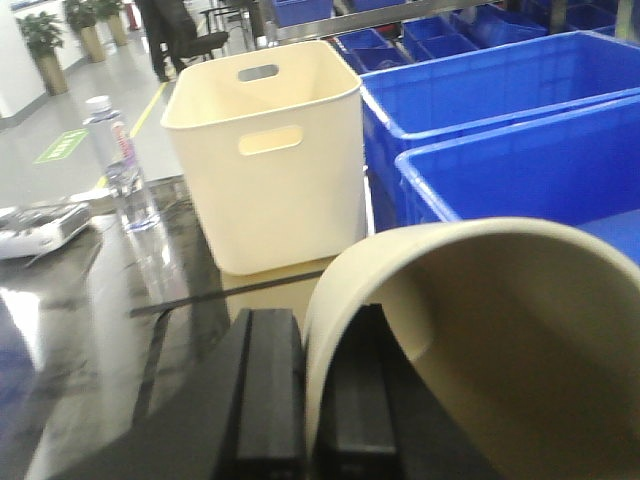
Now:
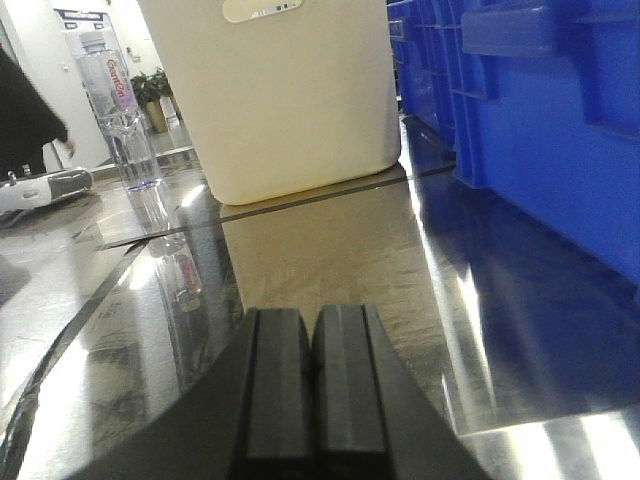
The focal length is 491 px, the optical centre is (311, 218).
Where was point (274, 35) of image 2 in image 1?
[277, 164]
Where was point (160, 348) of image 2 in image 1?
hidden
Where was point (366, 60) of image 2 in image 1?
[346, 180]
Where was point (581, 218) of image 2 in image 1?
hidden
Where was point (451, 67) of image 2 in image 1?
[410, 210]
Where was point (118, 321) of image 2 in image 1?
hidden
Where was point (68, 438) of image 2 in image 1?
out of view
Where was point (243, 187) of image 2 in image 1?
[244, 264]
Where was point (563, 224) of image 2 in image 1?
hidden
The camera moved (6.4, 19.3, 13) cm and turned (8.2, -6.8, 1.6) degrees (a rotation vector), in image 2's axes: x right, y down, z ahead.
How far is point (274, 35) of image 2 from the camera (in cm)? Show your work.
Same point in image 1: (277, 164)
Lens distortion: small
With the camera's turn undone = (277, 164) rotated by (-8.2, 6.8, -1.6) degrees = (335, 235)
Shift in y = 235 - 35 = 200 px
Pixels from centre = 235 - 218 = 17 px
Depth = (focal length · move down - pixels from centre · move ahead) / shift = (491 · 19.3 - 17 · 13) / 200 = (9476.3 - 221) / 200 = 9255.3 / 200 = 46.3 cm
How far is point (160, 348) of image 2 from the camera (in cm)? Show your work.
Same point in image 1: hidden, so can't triangulate
Depth by eye ≈ 29.9 cm
